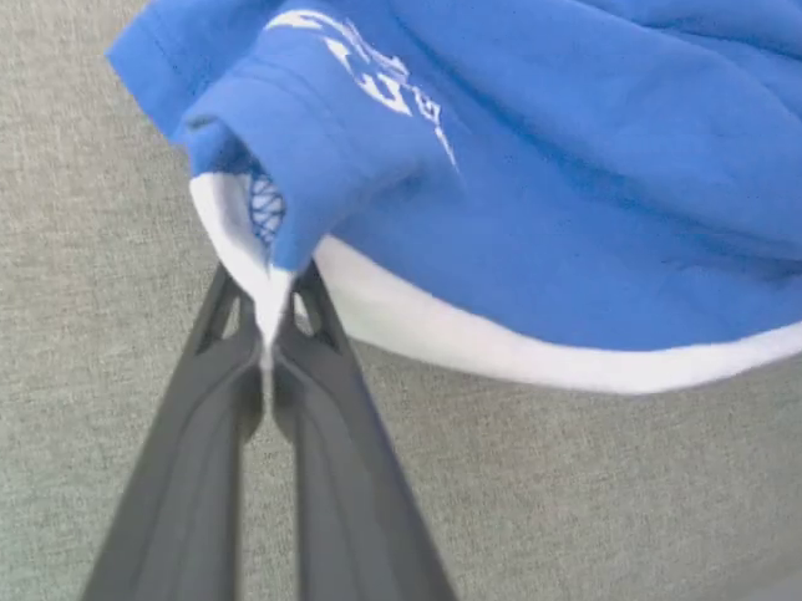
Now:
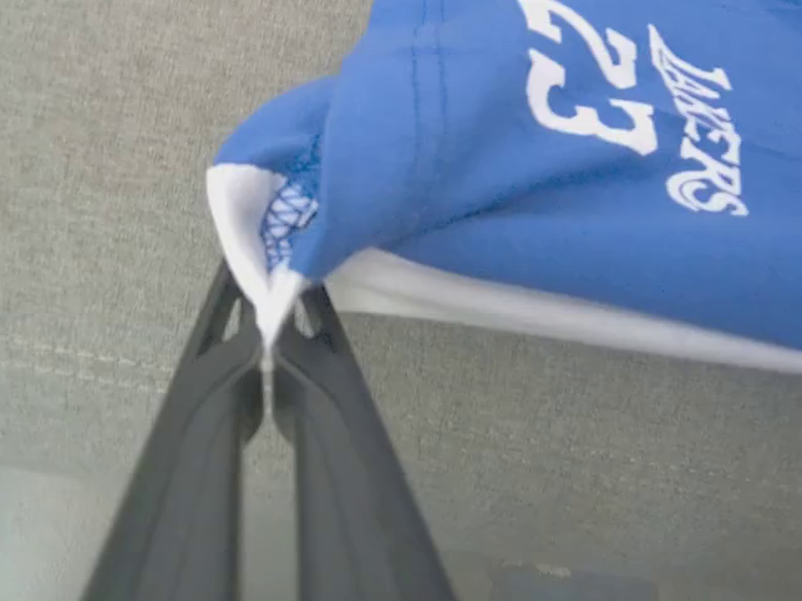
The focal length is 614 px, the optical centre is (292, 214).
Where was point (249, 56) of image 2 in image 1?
out of view
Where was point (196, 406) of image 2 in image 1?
on the gripper
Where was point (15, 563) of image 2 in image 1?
out of view
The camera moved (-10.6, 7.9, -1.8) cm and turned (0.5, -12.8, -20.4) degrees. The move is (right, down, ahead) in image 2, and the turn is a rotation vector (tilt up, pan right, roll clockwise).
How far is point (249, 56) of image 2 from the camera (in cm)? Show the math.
Same point in image 1: out of view, so can't triangulate
Estimated depth: about 20.2 cm
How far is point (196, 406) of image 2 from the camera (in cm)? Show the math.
Same point in image 1: it moves with the camera, so can't triangulate
Estimated depth: about 7.3 cm
